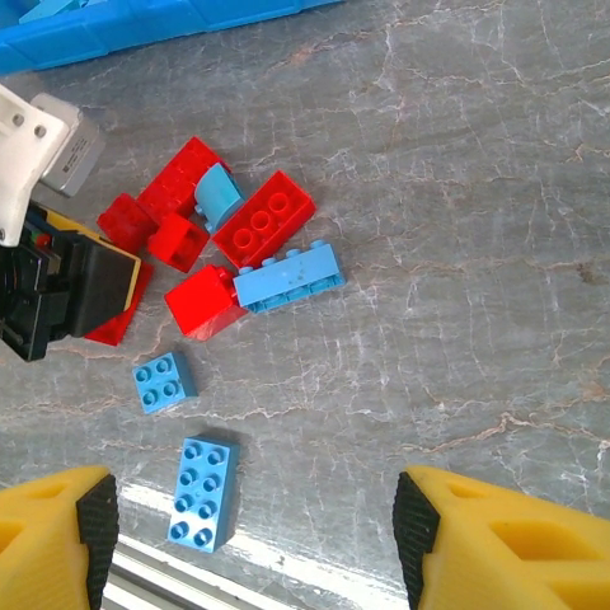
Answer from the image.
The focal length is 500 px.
hey, quick one: which side does the light blue four-stud brick at (160, 381) need to scoot toward to be centred horizontally in the picture?
right

To bring the light blue four-stud brick at (160, 381) over to the light blue eight-stud brick at (201, 493), does the robot need to move it down or up in the image?
down

In terms of width, is the light blue eight-stud brick at (201, 493) larger than 1 centimetre?
Yes.

Based on the image, is the light blue four-stud brick at (160, 381) less than 6.5 centimetres across?
Yes.

